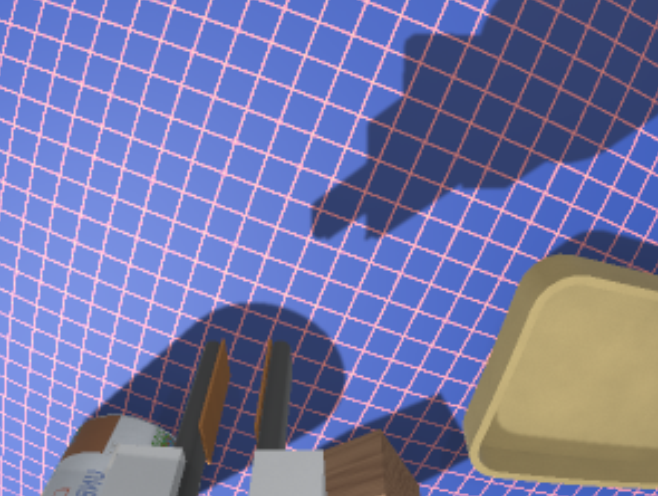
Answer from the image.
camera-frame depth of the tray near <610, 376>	23.6 cm.
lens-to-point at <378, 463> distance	23.3 cm.
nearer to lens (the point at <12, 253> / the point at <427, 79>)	The point at <427, 79>.
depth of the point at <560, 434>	24.9 cm.
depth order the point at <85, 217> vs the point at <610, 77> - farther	The point at <85, 217>.
